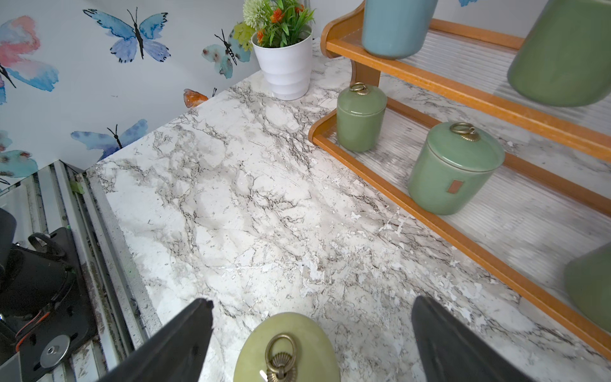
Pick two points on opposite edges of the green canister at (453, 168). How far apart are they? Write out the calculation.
Real span ≈ 7.8 cm
Edge pixels: (424, 143), (478, 190)
Apparent span = √((478 - 424)² + (190 - 143)²) = 72 px
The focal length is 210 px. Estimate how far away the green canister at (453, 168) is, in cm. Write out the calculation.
Depth = focal length × real span / apparent span = 210 × 7.8 / 72 = 22.8 cm
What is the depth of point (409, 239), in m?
0.292
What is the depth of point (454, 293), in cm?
25.0
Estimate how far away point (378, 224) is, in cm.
30.8
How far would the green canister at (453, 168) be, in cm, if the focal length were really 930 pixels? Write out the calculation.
Depth = focal length × real span / apparent span = 930 × 7.8 / 72 = 100.8 cm
